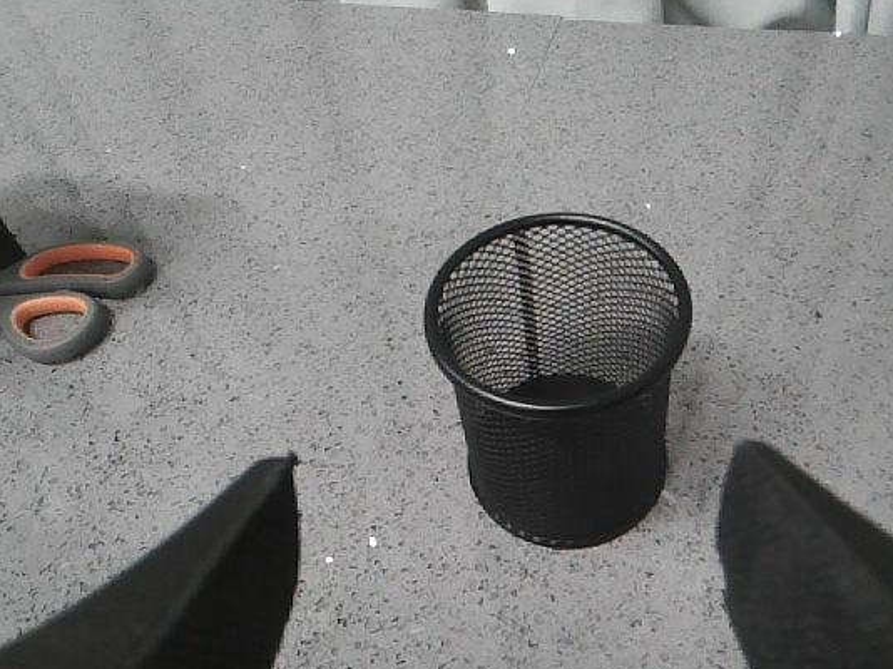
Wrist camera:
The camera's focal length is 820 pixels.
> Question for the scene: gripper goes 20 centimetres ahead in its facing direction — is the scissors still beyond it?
yes
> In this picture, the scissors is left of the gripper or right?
left
